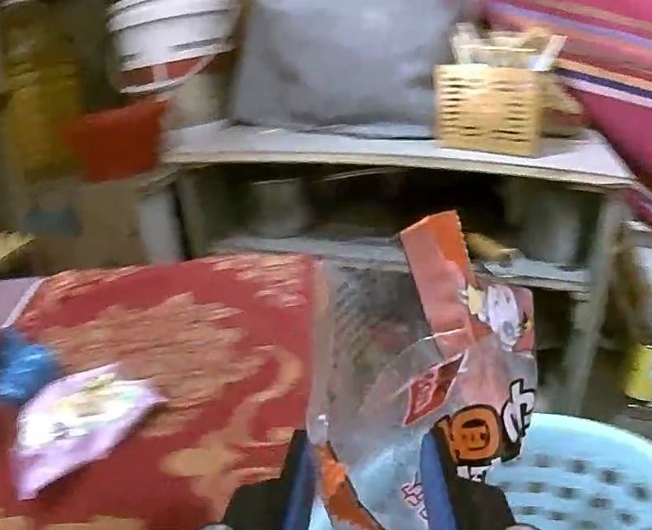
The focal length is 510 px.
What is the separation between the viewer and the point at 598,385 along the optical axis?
994 mm

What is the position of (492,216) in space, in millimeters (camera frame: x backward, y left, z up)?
(-913, -309, 94)

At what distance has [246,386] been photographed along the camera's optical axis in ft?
1.19

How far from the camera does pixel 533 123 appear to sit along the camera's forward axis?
666mm

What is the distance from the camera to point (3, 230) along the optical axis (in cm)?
94.6

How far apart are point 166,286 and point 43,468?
0.891ft

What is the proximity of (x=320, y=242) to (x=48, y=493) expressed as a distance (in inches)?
28.74

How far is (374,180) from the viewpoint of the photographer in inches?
43.77

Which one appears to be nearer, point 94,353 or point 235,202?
point 94,353

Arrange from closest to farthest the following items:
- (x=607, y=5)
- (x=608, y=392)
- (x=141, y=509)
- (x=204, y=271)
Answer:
1. (x=141, y=509)
2. (x=204, y=271)
3. (x=607, y=5)
4. (x=608, y=392)

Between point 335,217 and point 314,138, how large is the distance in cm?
21.5

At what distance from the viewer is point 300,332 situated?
425mm

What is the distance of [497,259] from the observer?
0.64m

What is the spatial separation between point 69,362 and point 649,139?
3.513ft

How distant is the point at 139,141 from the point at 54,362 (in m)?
0.63

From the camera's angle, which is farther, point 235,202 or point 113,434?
point 235,202

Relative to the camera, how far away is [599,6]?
80.3 centimetres

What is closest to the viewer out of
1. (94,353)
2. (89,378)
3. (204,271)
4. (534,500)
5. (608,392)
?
(534,500)

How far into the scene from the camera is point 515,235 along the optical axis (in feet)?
2.85

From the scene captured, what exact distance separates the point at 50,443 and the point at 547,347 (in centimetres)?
93.1

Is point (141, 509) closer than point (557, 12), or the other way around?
point (141, 509)

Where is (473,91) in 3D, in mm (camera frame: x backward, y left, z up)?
(-694, -212, 258)

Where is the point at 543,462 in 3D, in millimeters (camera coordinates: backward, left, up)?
(-283, -138, -124)
